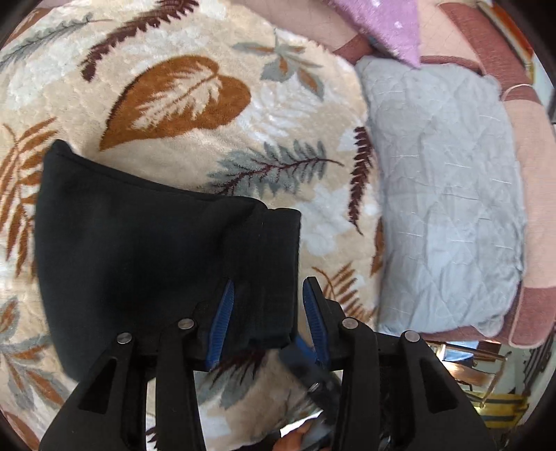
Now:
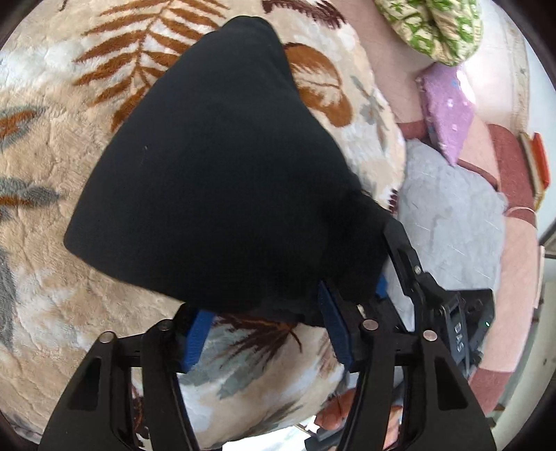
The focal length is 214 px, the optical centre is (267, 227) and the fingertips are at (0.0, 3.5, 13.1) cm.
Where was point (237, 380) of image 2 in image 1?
[232, 393]
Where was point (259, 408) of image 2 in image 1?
[273, 406]
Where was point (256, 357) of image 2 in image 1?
[240, 372]
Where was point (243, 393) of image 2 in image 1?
[245, 400]
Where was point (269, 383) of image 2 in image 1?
[270, 385]
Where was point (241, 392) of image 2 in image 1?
[242, 400]
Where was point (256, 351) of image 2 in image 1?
[237, 368]
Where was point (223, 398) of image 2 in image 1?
[228, 408]
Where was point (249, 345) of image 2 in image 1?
[228, 366]
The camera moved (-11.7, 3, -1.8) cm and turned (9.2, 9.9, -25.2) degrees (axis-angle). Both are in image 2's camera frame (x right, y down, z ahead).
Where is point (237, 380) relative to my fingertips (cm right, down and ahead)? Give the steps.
Match in image 1: (232, 393)
Lens distortion: too large to triangulate
Depth by eye: about 15.4 cm
Right of the camera: about -2.6 cm
Down from the camera: about 13.7 cm
Offset = (right, down, depth) - fingertips = (-2.6, 13.7, 15.4) - (0.0, 3.5, 13.1) = (-2.6, 10.2, 2.3) cm
Between the fingers? no
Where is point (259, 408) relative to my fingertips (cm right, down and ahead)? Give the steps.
Match in image 1: (273, 406)
Lens distortion: too large to triangulate
Depth by eye: about 17.3 cm
Right of the camera: about -0.9 cm
Down from the camera: about 20.1 cm
Offset = (right, down, depth) - fingertips = (-0.9, 20.1, 17.3) - (0.0, 3.5, 13.1) = (-0.9, 16.6, 4.2) cm
Between the fingers? no
